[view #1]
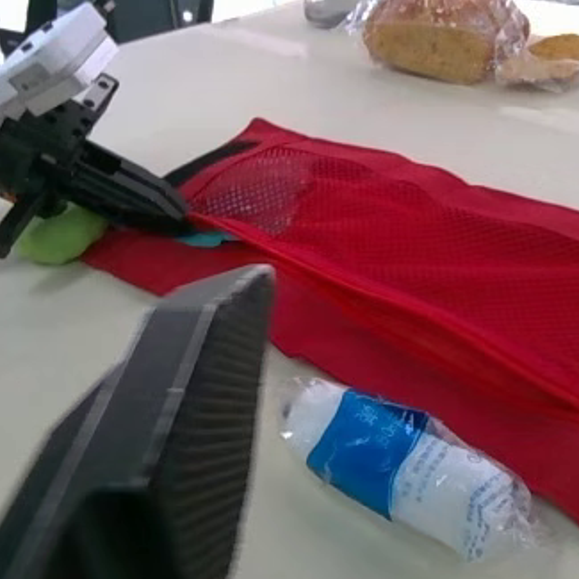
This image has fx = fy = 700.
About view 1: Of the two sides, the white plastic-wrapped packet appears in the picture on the right.
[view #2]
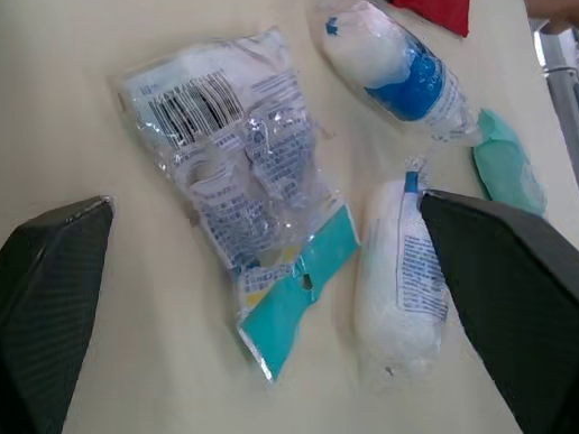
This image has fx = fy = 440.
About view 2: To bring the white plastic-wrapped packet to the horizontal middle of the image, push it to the left.
